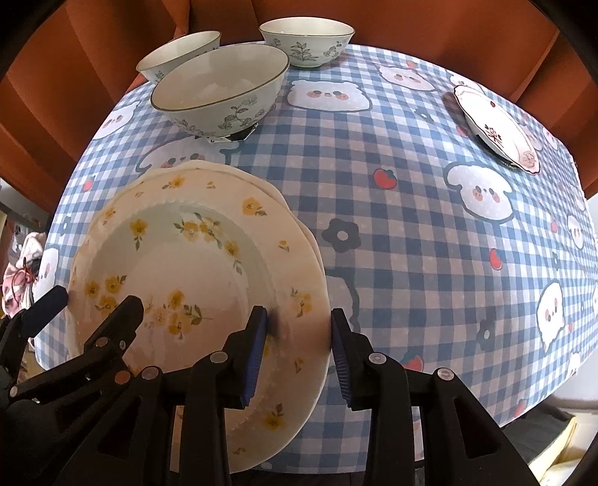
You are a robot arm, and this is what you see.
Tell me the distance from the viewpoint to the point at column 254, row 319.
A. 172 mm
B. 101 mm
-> B. 101 mm
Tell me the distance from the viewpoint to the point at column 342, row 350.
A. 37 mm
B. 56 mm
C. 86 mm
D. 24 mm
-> C. 86 mm
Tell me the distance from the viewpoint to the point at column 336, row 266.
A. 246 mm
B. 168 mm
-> B. 168 mm
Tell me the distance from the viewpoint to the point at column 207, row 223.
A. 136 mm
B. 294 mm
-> A. 136 mm
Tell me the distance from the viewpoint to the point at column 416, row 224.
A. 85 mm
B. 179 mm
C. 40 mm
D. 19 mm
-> B. 179 mm
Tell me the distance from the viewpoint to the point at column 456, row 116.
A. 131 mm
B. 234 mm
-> B. 234 mm
